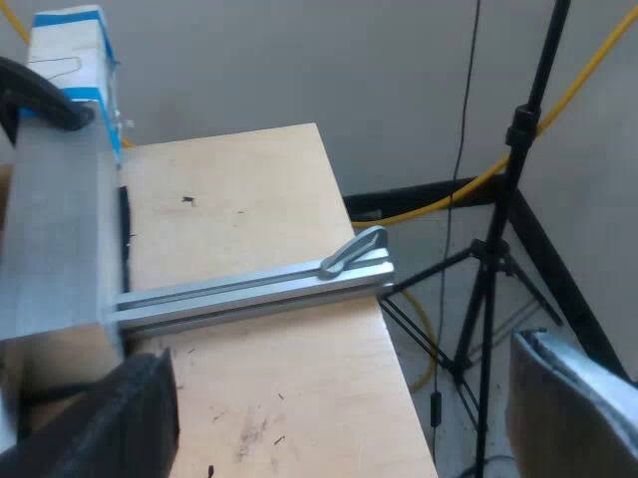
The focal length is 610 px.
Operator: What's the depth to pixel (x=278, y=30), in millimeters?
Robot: About 1164 mm.
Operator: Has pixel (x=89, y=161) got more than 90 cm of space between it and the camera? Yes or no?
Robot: No.
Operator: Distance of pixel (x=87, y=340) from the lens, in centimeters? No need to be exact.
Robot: About 47 cm.
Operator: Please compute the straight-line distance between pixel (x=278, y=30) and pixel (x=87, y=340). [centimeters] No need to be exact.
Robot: About 85 cm.
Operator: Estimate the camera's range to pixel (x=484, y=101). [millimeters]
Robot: About 1421 mm.
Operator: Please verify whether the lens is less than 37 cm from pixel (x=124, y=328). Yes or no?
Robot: No.
